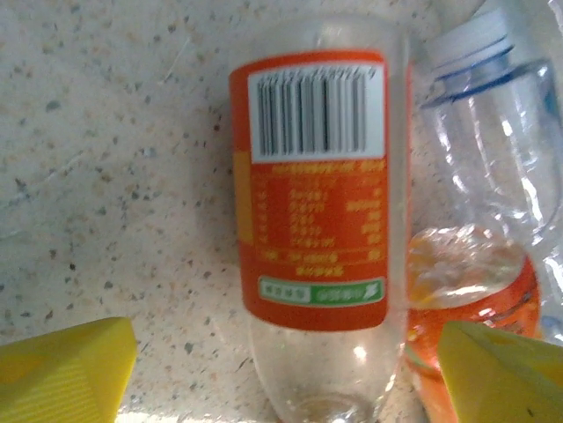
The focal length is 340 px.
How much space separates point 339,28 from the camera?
87mm

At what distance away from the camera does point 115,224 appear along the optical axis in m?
0.118

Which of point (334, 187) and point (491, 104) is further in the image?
point (491, 104)

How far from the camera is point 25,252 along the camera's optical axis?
10.7cm

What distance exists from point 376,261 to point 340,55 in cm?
5.5

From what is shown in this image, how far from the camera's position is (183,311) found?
0.130 m

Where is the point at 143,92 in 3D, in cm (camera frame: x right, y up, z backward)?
(-4.9, 4.2, -12.1)

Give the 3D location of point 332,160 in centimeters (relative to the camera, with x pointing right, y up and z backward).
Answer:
(1.3, 1.3, -8.9)

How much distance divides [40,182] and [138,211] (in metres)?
0.031

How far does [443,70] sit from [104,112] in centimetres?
14.1

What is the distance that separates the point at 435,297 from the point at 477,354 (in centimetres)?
5.7

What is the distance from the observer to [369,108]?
88 mm

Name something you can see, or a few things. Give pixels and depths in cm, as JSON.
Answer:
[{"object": "orange label", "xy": [312, 221], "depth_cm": 9.1}]

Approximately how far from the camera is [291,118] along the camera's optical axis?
0.088 m

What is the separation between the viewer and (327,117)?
8.7cm

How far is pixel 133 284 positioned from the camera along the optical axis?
0.399 ft

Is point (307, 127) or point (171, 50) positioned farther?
point (171, 50)

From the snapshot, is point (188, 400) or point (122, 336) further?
point (188, 400)
